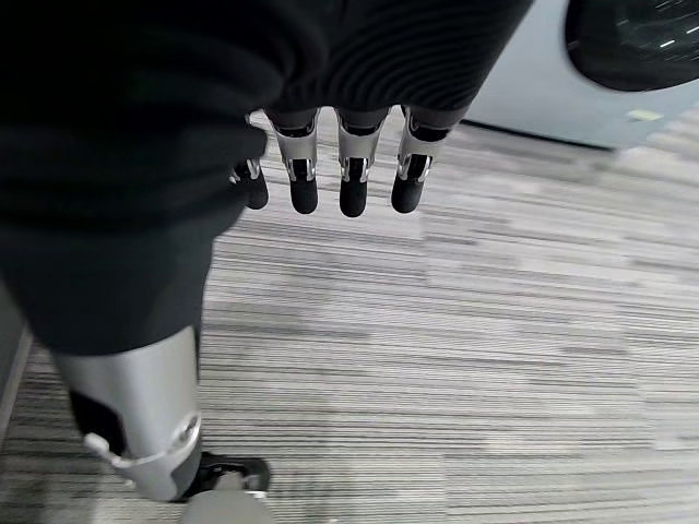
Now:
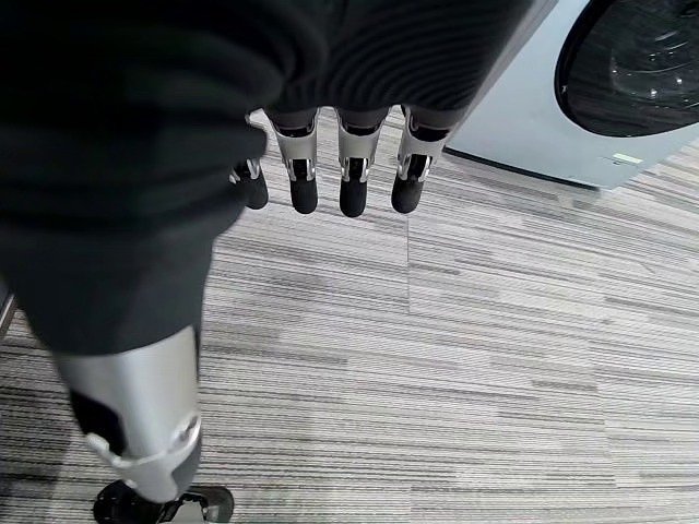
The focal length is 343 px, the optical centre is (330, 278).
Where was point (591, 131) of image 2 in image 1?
[604, 88]
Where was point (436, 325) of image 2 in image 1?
[457, 297]
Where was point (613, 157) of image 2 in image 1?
[628, 115]
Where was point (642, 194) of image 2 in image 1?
[663, 152]
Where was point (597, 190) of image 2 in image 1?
[616, 151]
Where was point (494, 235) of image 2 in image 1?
[510, 203]
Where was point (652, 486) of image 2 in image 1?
[694, 448]
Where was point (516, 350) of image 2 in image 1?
[541, 317]
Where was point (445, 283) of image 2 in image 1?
[463, 254]
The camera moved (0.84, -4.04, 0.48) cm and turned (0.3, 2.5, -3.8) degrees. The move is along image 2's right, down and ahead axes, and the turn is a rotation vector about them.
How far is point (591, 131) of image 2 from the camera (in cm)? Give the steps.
Same point in image 1: (604, 88)
Lens distortion: small
With the camera's turn undone = (604, 88) rotated by (-0.3, -2.5, 3.8) degrees = (591, 114)
Shift in y = 114 − 131 = -17 px
Pixels from centre = 114 − 278 = -164 px
Depth = (focal length × move down − pixels from centre × move ahead) ÷ shift = (343 × (-4.04) − (-164) × 0.48) ÷ (-17) = (-1385.72 − (-78.72)) ÷ (-17) = -1307 ÷ (-17) = 76.9 cm
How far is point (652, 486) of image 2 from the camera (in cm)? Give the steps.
Same point in image 1: (694, 448)
Lens distortion: too large to triangulate
Estimated depth ≈ 69.2 cm
